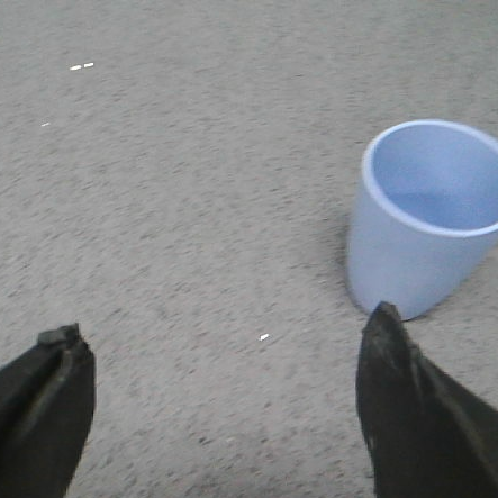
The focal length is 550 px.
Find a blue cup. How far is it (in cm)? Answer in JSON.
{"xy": [443, 188], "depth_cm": 31.9}
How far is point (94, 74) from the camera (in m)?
0.483
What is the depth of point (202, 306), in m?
0.344
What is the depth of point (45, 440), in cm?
8.8
